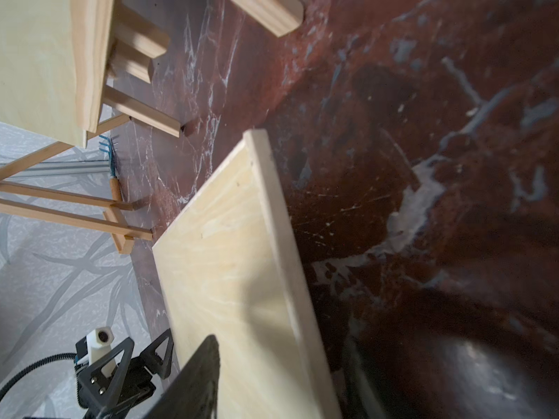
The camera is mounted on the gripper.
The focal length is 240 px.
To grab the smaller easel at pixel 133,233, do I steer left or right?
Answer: left
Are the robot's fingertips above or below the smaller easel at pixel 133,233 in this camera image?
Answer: below
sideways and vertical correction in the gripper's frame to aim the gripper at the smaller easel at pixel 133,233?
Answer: left 28.0 cm; down 14.8 cm
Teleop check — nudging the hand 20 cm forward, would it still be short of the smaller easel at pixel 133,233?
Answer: yes
